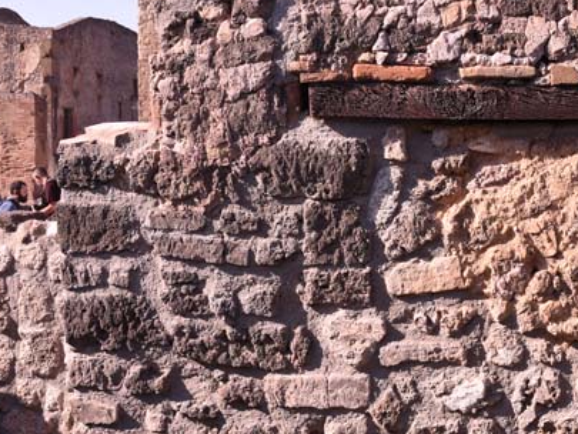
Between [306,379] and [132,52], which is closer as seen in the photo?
[306,379]

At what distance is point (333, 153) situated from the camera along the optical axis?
3923 mm

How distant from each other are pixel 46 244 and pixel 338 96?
55.2 inches

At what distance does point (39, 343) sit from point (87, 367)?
39cm

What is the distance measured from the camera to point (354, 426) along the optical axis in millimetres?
3958

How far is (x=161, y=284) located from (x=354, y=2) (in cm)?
122

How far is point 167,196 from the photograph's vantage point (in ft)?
13.6

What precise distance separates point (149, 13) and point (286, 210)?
13991 millimetres

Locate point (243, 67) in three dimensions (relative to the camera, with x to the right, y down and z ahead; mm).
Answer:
(-159, -520, 4020)

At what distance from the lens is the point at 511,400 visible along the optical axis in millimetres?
3830

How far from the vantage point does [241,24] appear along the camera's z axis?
13.2 ft

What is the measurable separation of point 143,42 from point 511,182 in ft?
43.3

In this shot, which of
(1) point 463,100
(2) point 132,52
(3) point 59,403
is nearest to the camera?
(1) point 463,100

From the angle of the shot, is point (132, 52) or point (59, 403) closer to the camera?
point (59, 403)

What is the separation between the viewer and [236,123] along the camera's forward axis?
4.04m

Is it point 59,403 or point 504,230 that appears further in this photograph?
point 59,403

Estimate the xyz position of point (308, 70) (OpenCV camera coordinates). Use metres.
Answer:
(0.07, -0.50, 3.93)

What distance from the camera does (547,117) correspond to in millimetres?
3723

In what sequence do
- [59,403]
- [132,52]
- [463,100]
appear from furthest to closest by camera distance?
[132,52], [59,403], [463,100]

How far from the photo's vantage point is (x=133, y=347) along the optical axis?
4.21m

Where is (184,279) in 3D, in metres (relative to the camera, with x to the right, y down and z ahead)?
(-0.37, 0.22, 4.13)

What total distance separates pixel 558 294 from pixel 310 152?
37.9 inches

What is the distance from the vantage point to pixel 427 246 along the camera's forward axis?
153 inches
